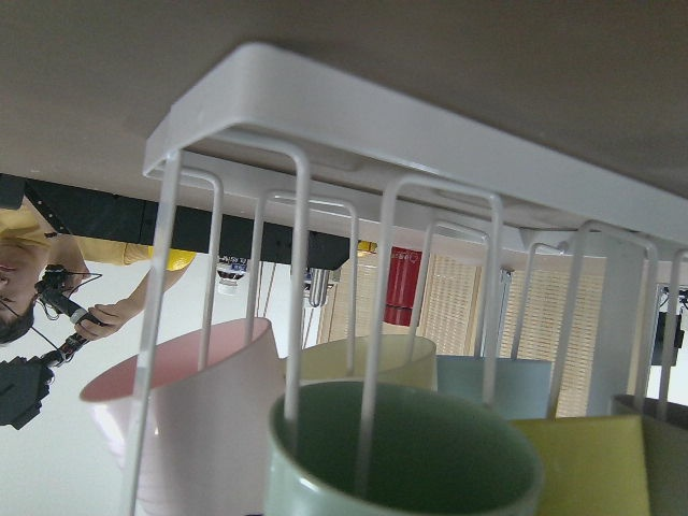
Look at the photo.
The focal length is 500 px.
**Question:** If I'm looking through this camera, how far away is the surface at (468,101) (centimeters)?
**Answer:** 10.2 cm.

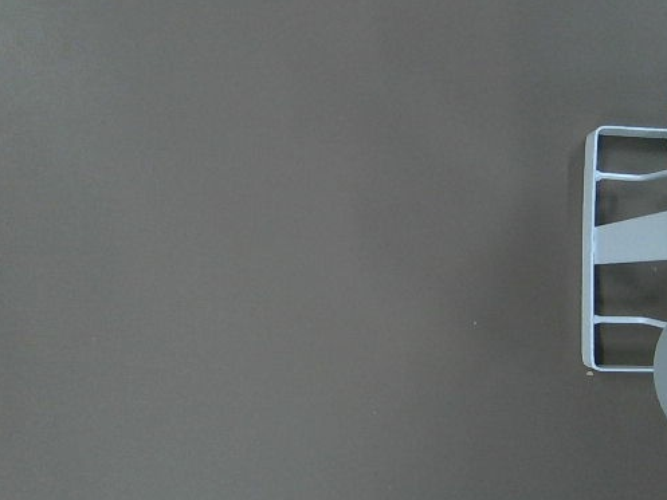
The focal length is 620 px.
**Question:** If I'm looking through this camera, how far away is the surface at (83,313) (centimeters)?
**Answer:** 34.8 cm.

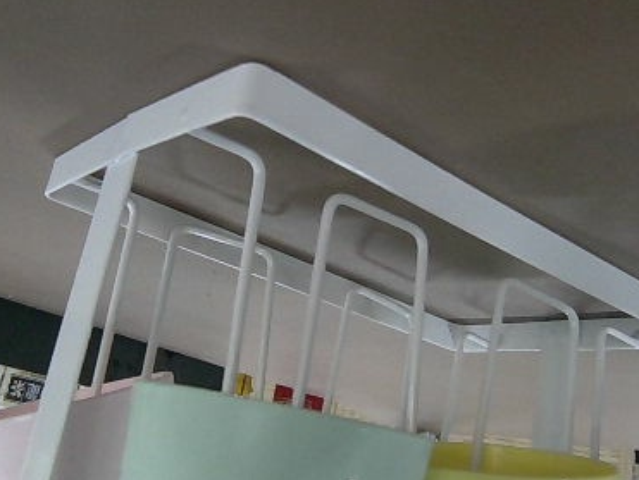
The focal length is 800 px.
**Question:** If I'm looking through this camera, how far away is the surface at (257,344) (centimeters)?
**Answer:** 60.2 cm.

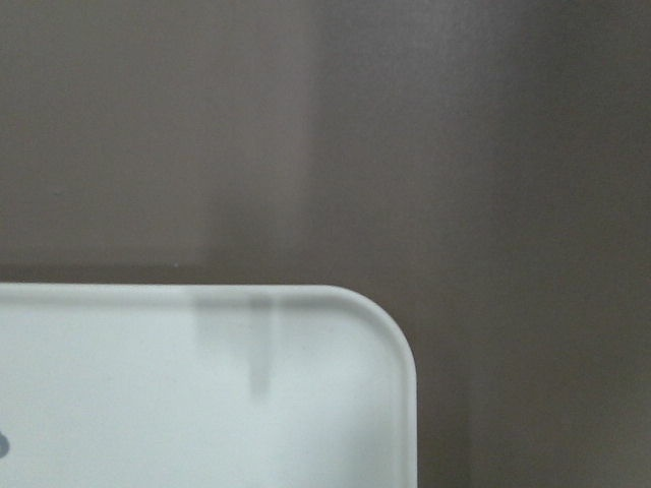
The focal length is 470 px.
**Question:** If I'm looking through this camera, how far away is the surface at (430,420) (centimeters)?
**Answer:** 18.3 cm.

